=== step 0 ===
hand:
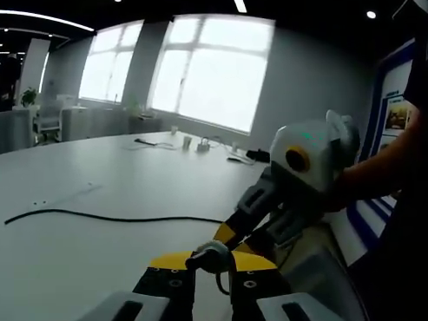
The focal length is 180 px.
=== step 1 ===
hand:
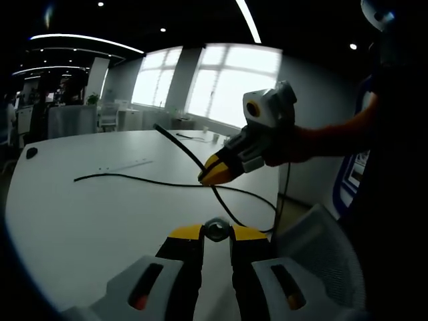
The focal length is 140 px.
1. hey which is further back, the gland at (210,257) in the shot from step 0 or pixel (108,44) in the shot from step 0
pixel (108,44) in the shot from step 0
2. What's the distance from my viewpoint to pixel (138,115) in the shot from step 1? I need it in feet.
10.4
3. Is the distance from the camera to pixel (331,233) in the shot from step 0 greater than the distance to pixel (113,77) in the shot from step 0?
Nope
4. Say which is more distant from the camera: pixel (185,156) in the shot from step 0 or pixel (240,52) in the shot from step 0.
pixel (240,52) in the shot from step 0
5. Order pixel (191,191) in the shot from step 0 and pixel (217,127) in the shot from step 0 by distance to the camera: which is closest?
pixel (191,191) in the shot from step 0
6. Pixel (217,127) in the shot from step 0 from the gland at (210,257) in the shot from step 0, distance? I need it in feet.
8.3
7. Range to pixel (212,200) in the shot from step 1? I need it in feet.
1.6
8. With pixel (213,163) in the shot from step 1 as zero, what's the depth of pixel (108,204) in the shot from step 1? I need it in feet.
0.2
